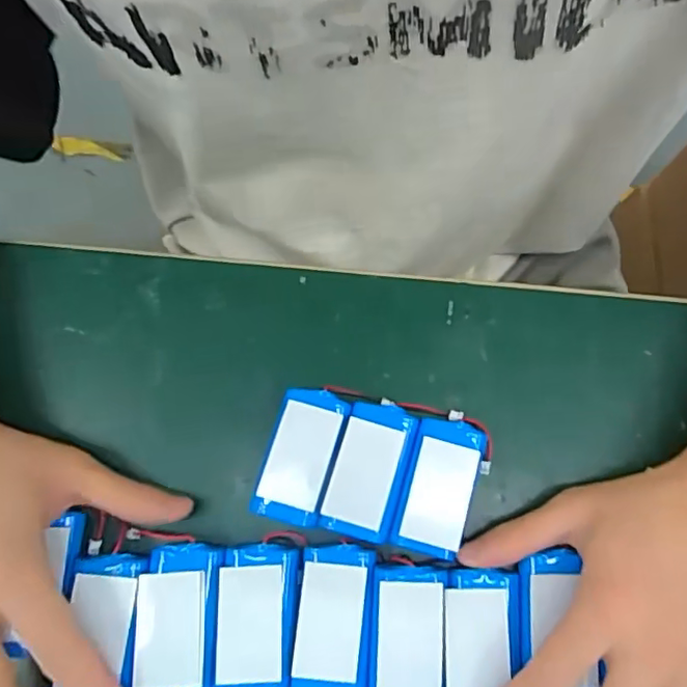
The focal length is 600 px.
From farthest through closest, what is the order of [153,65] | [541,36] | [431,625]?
[431,625] → [153,65] → [541,36]

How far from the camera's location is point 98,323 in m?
0.361

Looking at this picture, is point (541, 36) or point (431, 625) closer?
point (541, 36)

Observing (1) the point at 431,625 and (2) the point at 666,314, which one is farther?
(2) the point at 666,314

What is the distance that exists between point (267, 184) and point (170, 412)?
137mm

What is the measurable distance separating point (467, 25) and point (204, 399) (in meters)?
0.231

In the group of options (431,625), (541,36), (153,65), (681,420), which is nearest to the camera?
(541,36)

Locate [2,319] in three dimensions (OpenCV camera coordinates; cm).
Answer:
(-18.7, -1.4, 35.3)

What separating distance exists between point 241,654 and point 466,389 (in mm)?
173

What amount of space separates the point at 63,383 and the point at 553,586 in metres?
0.277

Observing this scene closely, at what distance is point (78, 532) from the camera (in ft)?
1.058

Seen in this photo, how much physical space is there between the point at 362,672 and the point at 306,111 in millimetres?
266

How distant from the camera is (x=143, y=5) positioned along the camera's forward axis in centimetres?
22.9

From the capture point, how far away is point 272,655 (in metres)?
0.296

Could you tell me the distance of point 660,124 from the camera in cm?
30.1

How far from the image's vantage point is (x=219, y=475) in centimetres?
33.0

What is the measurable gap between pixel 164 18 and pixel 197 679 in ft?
0.952

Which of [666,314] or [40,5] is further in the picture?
[666,314]

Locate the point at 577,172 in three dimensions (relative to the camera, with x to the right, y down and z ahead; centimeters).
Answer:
(14.6, -10.6, 35.2)

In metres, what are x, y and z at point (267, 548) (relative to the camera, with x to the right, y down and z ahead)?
(-0.036, 0.103, 0.312)

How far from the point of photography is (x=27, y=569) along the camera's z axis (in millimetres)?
290

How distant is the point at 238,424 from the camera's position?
338 mm

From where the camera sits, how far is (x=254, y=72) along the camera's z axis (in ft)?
0.829
